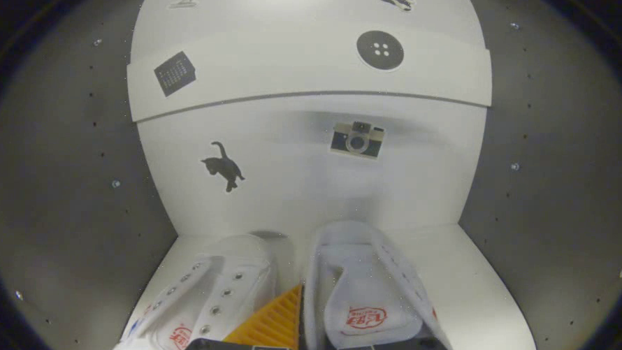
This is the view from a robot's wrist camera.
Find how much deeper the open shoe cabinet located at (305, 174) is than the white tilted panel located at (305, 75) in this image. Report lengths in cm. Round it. 4 cm
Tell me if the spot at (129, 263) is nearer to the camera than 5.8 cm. nope
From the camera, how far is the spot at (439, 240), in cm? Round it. 21 cm
